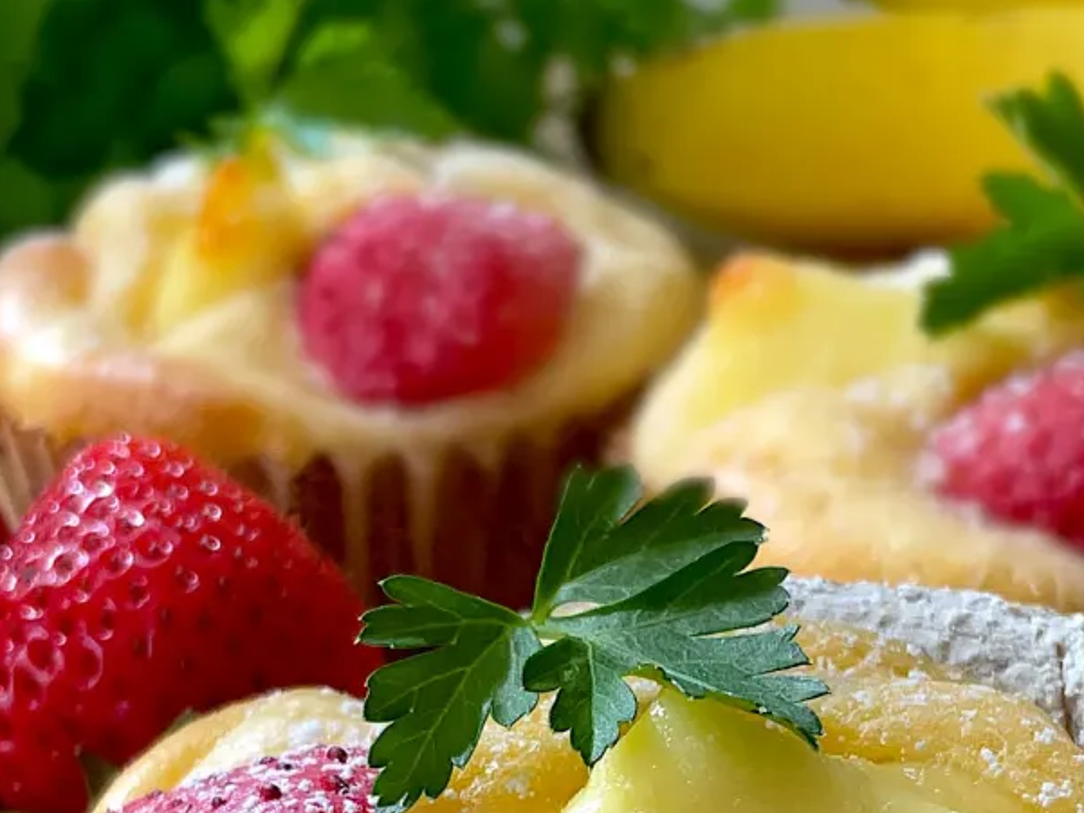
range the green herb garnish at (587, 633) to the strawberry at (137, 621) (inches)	1.8
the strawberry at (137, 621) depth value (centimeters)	23.0
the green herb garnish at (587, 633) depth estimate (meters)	0.195
